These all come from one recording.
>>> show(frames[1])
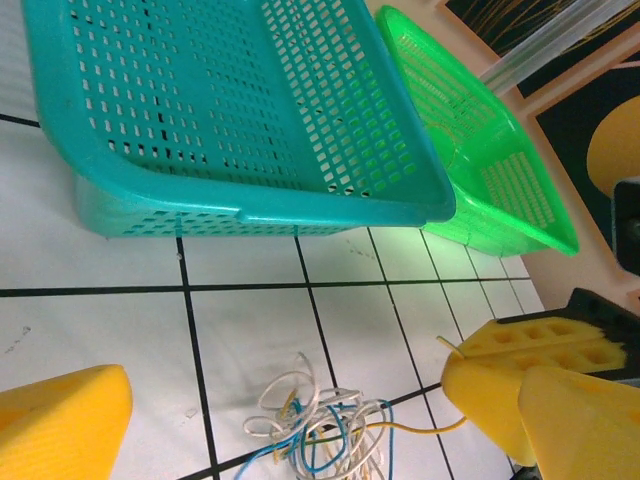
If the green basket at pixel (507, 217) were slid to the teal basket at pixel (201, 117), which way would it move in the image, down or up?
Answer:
Up.
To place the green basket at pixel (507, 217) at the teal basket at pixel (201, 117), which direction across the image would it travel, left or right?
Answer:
Left.
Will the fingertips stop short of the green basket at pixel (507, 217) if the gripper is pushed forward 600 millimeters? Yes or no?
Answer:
No.
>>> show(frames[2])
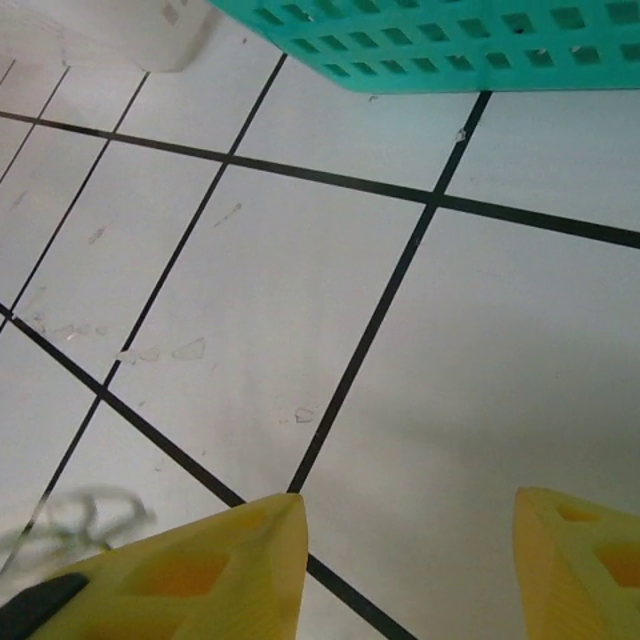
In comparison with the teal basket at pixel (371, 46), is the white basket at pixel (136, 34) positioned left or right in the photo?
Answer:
Left.
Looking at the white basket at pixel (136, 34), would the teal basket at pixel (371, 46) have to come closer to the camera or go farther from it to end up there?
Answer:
Farther.
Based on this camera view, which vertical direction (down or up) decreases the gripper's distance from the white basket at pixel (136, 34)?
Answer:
Up.
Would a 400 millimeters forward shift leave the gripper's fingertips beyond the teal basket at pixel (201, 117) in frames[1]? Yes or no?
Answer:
Yes.
